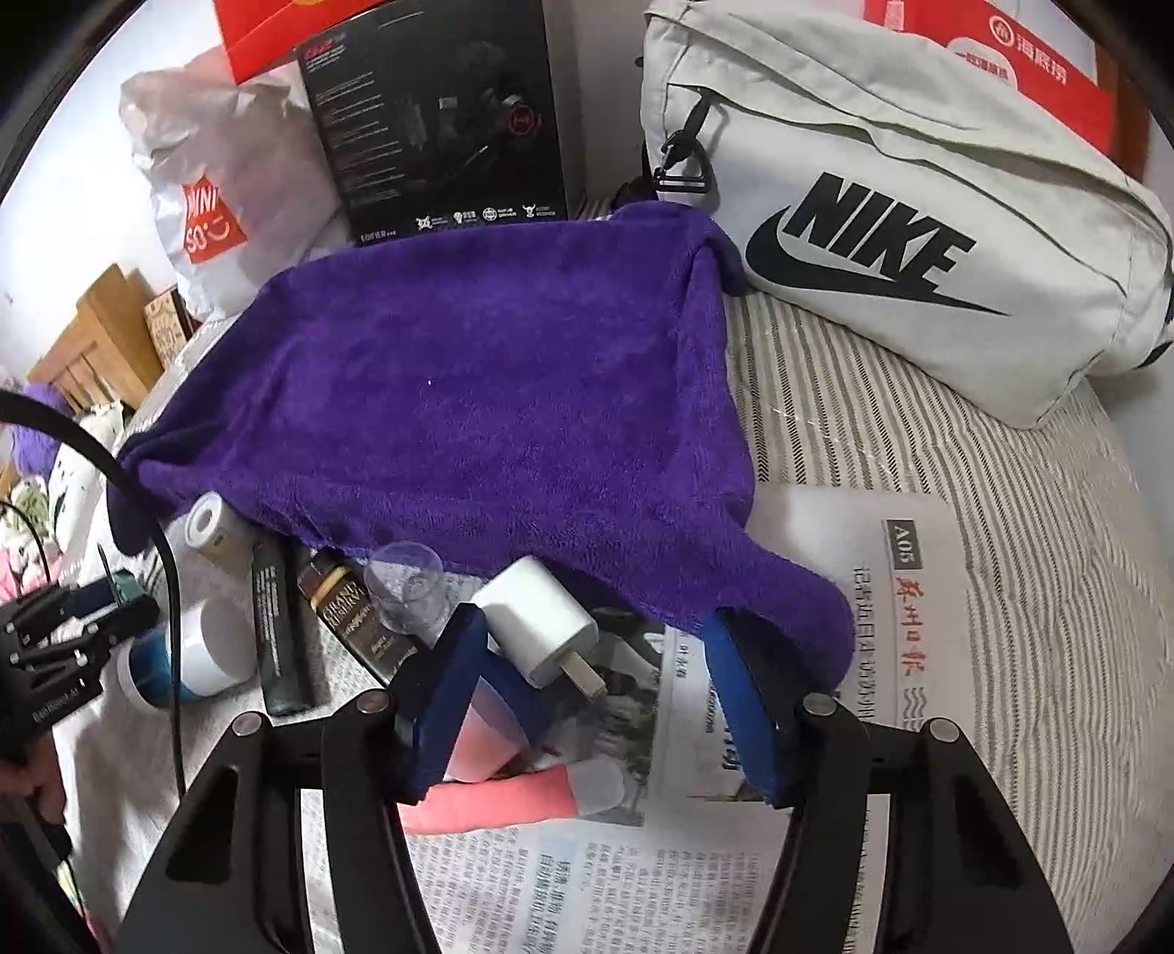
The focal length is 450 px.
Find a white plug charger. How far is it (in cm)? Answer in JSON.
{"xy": [540, 621], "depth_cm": 11.8}
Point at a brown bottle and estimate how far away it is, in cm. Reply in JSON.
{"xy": [353, 617], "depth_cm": 13.9}
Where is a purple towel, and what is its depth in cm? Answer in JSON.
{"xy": [456, 412], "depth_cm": 19.7}
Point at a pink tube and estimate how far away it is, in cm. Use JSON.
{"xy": [500, 804], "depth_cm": 10.2}
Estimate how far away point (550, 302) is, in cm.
24.0
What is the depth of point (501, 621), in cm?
11.9
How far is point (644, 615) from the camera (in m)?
0.14
